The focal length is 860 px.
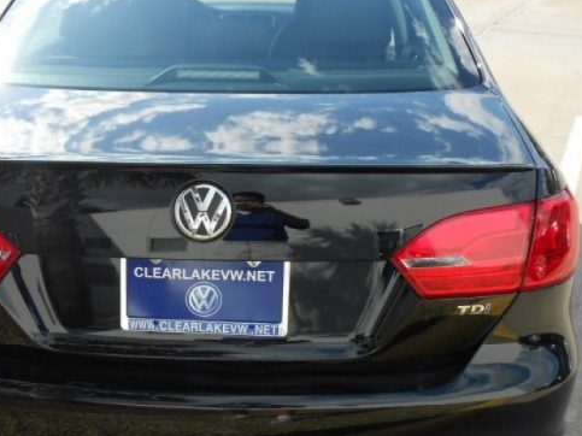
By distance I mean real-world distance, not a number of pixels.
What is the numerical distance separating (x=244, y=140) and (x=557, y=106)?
22.1 ft

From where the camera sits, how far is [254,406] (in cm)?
197

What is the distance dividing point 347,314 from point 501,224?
417 millimetres

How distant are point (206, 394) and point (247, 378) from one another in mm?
102

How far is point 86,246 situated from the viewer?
76.0 inches

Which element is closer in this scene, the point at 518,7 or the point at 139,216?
the point at 139,216

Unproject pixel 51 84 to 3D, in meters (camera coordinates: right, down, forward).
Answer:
(-0.72, -0.40, 2.54)

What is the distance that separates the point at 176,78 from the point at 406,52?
0.79m

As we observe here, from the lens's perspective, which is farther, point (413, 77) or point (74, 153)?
point (413, 77)

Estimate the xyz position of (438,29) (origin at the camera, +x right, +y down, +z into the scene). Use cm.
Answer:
(51, -65, 303)

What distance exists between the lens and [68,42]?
284 cm

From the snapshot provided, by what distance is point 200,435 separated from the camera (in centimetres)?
197

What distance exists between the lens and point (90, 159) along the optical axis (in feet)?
6.45

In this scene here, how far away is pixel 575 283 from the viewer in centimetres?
441

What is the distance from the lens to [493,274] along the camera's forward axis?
204 cm

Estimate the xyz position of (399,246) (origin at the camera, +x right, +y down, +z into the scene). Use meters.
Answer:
(0.24, 0.06, 1.97)

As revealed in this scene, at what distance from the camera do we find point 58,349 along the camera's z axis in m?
1.98

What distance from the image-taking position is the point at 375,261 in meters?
1.97

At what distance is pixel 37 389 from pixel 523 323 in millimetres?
1168

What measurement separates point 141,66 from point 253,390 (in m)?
1.18

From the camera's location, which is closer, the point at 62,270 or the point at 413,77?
the point at 62,270

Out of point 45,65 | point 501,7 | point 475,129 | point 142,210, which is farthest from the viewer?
point 501,7

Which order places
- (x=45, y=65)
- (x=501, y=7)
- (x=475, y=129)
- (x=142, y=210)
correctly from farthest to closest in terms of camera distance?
(x=501, y=7), (x=45, y=65), (x=475, y=129), (x=142, y=210)
